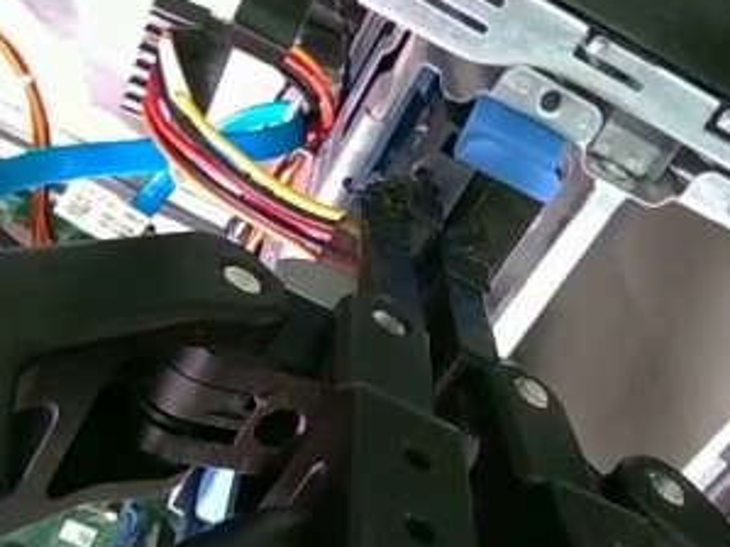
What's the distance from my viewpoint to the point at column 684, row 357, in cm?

Approximately 22.7 cm

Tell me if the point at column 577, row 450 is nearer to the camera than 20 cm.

Yes

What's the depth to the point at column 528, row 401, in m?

Approximately 0.124 m

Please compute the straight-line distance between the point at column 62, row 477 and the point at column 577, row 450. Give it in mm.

Approximately 60 mm

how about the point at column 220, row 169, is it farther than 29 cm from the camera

No

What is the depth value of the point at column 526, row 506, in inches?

Approximately 4.1 in

